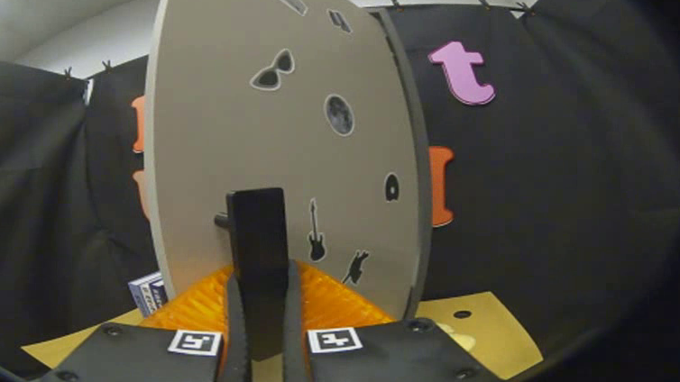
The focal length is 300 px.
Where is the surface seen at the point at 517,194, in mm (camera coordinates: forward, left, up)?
(840, -589, -28)

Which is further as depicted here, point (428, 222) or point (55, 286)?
point (55, 286)

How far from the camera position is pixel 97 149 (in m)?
0.966

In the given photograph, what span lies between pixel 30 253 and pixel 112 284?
39.7 cm

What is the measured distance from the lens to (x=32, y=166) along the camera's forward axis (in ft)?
2.291

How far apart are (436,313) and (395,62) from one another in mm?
779

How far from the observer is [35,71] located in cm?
66.6

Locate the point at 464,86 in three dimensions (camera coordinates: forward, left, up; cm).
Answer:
(85.2, -43.0, 37.0)

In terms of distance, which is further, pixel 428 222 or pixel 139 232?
pixel 139 232

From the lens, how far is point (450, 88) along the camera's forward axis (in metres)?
0.857

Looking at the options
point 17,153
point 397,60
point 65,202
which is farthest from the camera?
point 65,202

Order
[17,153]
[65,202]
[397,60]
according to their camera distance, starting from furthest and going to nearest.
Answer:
[65,202] > [17,153] > [397,60]

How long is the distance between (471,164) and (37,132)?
168.4 centimetres

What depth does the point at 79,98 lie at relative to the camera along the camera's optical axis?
3.140 ft

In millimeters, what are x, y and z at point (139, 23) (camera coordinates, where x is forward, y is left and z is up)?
(1122, 1082, 1098)

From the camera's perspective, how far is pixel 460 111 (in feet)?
2.812

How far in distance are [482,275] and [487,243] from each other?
122 mm

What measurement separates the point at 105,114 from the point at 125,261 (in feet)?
2.548

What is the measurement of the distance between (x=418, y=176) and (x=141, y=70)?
1.270 m

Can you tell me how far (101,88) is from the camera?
0.997 m

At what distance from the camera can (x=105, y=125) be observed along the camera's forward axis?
97.6 centimetres

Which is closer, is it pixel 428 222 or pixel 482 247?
pixel 428 222

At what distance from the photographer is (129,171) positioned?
0.964m
